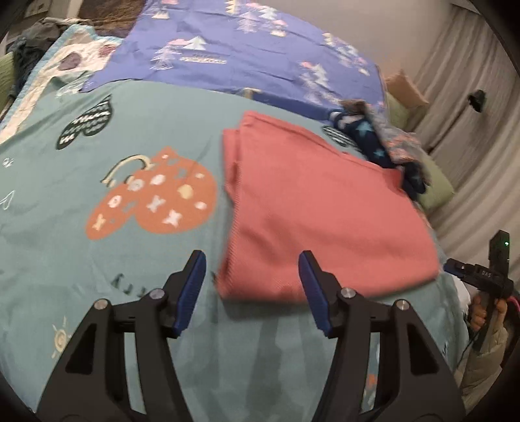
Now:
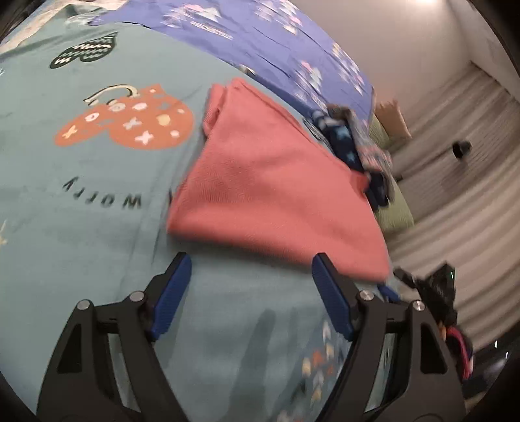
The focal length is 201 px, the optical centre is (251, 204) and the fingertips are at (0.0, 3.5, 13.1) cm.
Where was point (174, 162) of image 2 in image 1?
[208, 241]
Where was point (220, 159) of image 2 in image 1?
[254, 221]
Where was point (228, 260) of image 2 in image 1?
[287, 318]
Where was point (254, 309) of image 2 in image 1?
[310, 358]
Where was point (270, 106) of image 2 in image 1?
[288, 130]
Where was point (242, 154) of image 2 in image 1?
[274, 203]
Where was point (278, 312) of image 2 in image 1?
[328, 355]
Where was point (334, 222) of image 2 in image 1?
[378, 237]
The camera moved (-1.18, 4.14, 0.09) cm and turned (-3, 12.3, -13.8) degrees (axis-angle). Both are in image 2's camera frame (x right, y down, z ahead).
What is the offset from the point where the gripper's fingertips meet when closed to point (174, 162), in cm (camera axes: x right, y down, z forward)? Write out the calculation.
In image 1: (208, 241)
Lens distortion: too large to triangulate
Depth by eye ≈ 14.8 cm
Right of the camera ≈ -6.1 cm
Down from the camera ≈ -3.4 cm
Offset = (right, down, depth) - fingertips = (-6.1, -3.4, 14.8) - (0.0, 3.5, 13.1) = (-6.1, -6.9, 1.7) cm
Between the fingers? no
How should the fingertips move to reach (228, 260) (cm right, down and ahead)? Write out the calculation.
In image 1: (287, 318)
Lens distortion: too large to triangulate
Depth by eye ≈ 12.9 cm
Right of the camera = (x - centre x) · depth / focal length = (228 - 251) · 12.9 / 201 = -1.5 cm
Down from the camera = (y - centre y) · depth / focal length = (260 - 204) · 12.9 / 201 = 3.6 cm
Offset = (right, down, depth) - fingertips = (-1.5, 3.6, 12.9) - (0.0, 3.5, 13.1) = (-1.5, 0.1, -0.2) cm
Between the fingers? yes
